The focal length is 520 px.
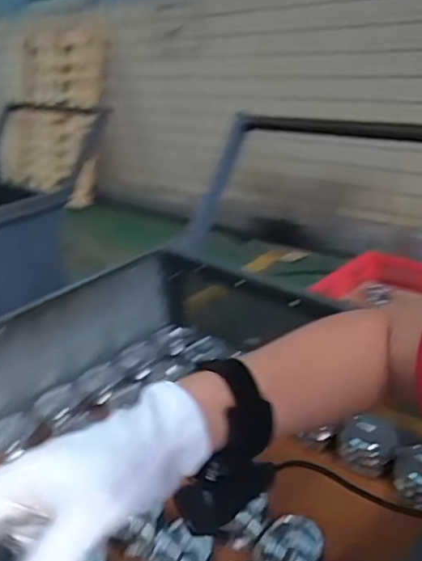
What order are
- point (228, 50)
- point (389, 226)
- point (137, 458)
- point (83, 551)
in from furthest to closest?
point (389, 226), point (228, 50), point (137, 458), point (83, 551)

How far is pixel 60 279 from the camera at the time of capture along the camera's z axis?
164.1 centimetres

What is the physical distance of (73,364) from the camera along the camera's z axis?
99.0 centimetres

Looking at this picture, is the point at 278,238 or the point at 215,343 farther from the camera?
the point at 278,238

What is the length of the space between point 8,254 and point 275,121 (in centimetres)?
88.7

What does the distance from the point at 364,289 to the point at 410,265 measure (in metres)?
0.191

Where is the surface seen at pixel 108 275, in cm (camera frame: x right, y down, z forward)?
(-20.1, -1.0, 103.0)

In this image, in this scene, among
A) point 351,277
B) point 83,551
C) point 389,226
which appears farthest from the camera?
point 389,226

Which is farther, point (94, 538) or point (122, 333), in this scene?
point (122, 333)

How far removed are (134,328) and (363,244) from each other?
67.82 inches

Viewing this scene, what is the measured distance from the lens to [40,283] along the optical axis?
1598 mm

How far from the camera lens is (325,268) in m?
2.335

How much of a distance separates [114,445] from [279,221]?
246.6 cm

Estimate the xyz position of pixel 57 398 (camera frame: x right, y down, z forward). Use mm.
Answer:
(-277, 214, 948)

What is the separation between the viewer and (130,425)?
279 millimetres

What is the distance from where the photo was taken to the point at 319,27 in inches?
21.03

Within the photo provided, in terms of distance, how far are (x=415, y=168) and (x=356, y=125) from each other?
1487 mm

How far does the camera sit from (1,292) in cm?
152.8

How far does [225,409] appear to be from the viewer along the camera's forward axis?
313mm

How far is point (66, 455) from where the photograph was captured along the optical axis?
256mm

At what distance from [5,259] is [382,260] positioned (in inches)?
52.73

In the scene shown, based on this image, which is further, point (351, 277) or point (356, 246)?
point (356, 246)

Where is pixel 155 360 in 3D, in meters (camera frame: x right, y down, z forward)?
(-0.110, 0.162, 1.044)
